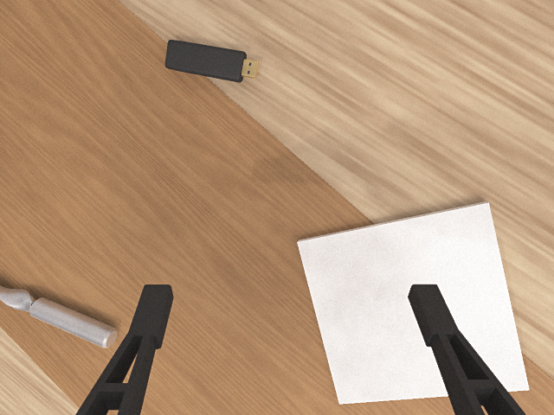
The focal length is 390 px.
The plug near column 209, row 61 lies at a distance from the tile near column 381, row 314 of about 0.14 metres.
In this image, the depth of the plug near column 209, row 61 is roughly 0.18 metres.
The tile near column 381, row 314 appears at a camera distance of 0.18 metres.
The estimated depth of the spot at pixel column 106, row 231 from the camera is 0.22 metres.
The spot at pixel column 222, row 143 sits 0.19 metres from the camera.
